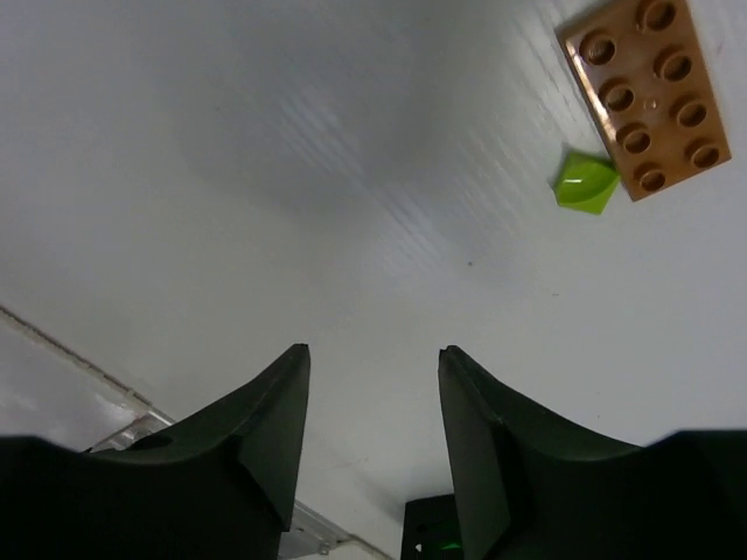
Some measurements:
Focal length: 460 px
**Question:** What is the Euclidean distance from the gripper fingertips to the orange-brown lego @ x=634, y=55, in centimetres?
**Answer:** 12.0 centimetres

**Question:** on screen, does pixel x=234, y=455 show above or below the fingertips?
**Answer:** below

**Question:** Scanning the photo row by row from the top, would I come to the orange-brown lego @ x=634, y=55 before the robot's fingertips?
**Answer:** yes

